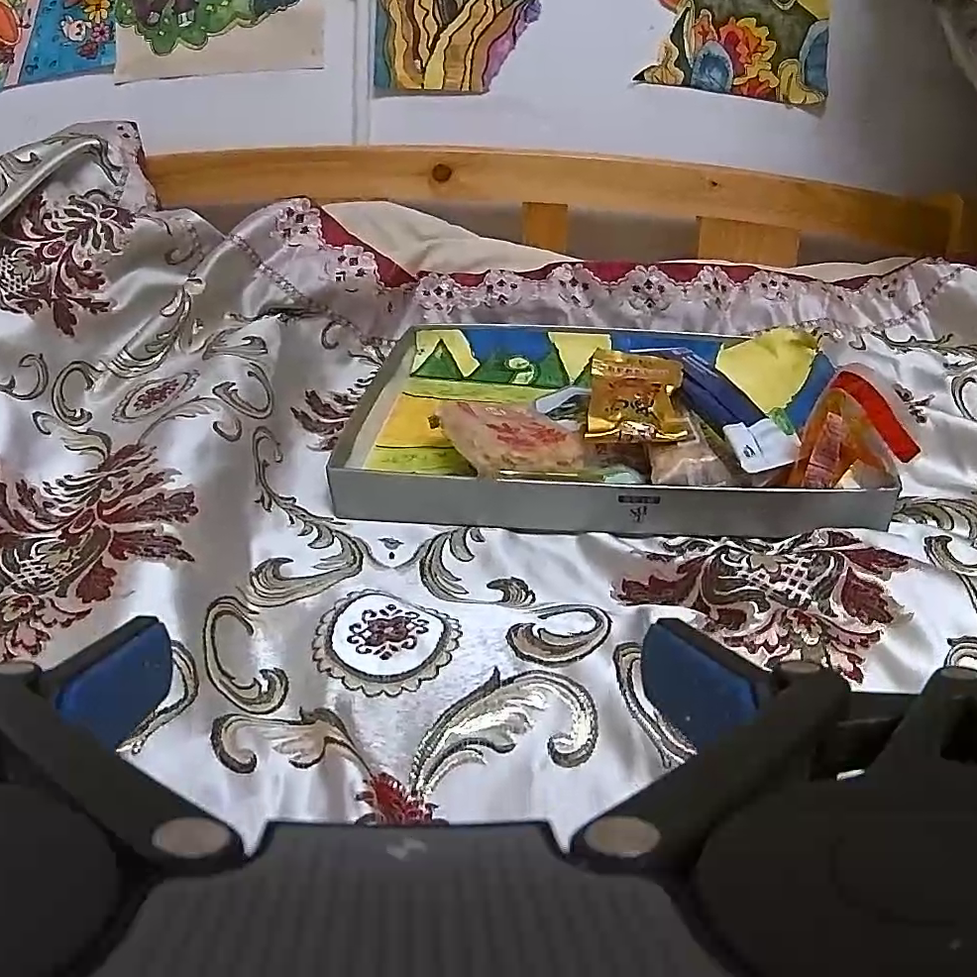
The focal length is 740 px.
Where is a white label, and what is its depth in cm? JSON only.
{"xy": [761, 444], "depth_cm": 39.3}
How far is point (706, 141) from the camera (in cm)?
73.0
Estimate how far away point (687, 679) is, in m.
0.12
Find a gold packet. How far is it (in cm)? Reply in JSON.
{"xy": [629, 395], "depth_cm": 44.6}
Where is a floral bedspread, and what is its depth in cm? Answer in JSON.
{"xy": [73, 408], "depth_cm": 50.3}
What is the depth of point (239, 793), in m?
0.23
